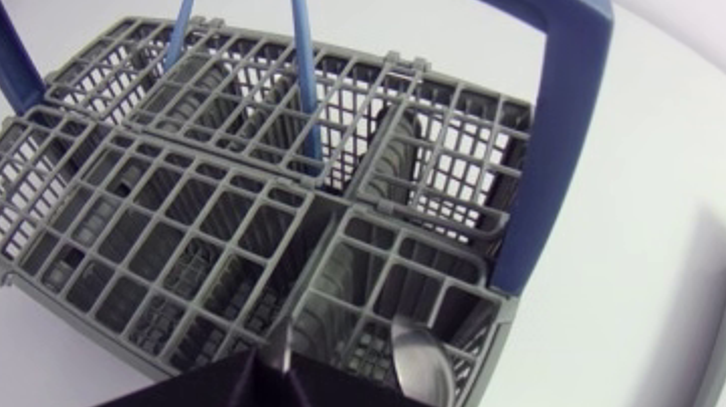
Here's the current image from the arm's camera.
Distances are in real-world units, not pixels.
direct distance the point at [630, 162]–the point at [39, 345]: 44.1 centimeters
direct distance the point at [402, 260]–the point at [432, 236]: 1.2 centimeters
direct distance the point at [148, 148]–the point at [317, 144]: 5.9 centimeters
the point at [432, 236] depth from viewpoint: 12.5 centimeters
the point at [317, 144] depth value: 15.7 centimeters
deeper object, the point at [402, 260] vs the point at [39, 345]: The point at [39, 345]
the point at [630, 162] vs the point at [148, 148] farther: The point at [630, 162]
